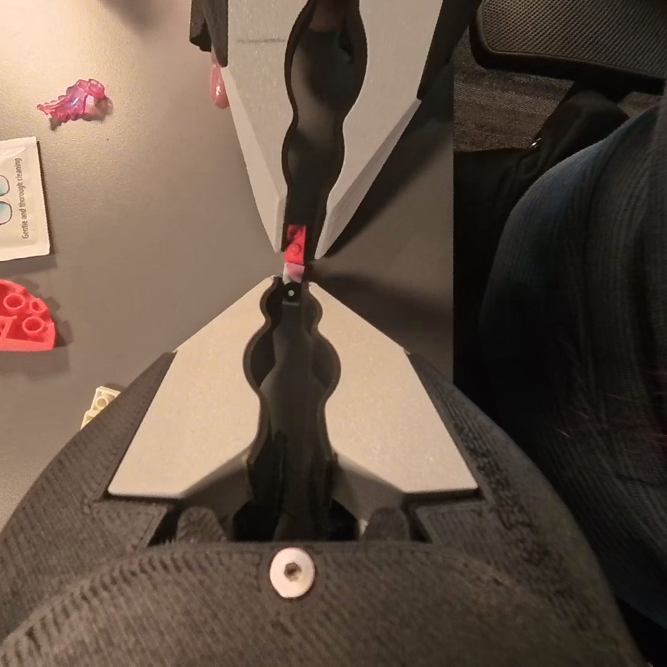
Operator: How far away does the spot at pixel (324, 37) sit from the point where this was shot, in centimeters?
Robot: 18.4 centimeters
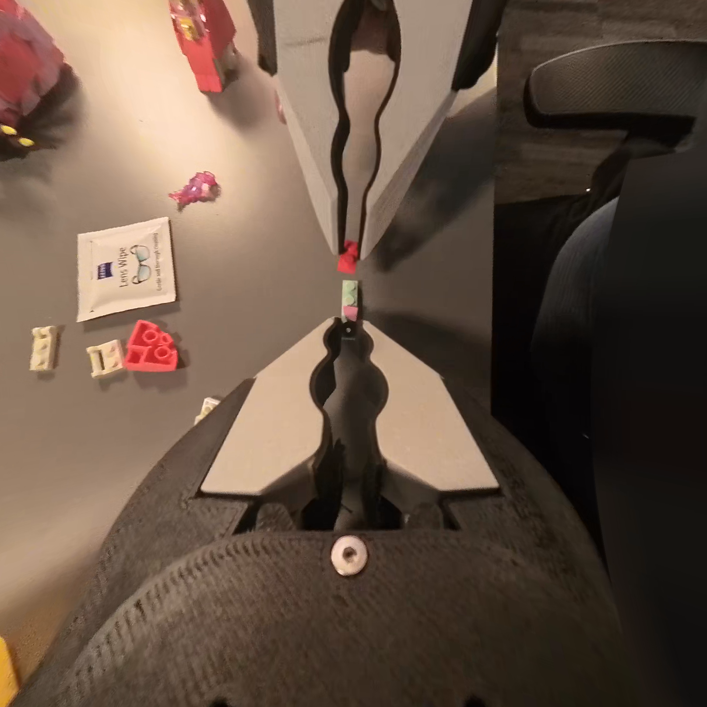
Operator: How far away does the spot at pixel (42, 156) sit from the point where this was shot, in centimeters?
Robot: 18.3 centimeters
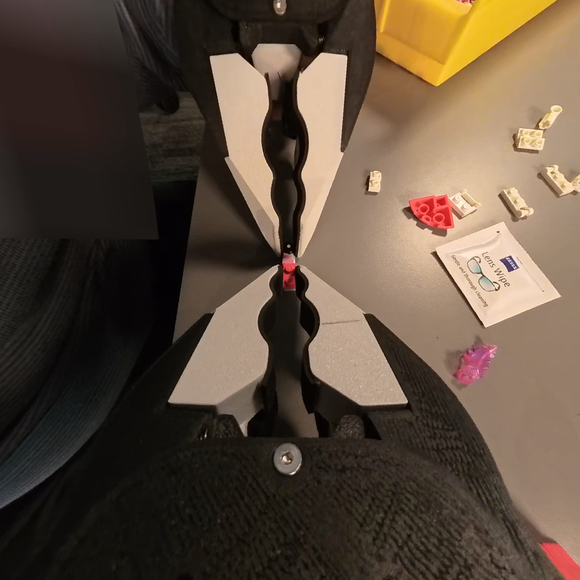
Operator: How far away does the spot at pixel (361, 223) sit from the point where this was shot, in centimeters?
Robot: 16.9 centimeters
